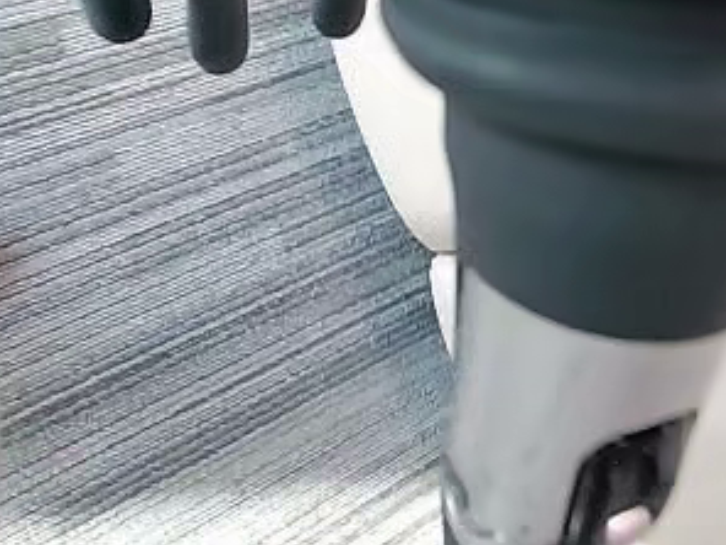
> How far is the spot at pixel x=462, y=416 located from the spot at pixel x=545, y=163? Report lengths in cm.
3.2 cm.
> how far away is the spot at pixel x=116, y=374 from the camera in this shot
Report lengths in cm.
59.5 cm.
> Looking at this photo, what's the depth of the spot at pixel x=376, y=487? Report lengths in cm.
68.3 cm.
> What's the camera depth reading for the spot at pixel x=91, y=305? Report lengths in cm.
58.9 cm.
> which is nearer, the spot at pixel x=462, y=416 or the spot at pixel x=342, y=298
The spot at pixel x=462, y=416.
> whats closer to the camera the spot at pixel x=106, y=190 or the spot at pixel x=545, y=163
The spot at pixel x=545, y=163.
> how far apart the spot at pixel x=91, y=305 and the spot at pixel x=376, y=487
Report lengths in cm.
29.5 cm.
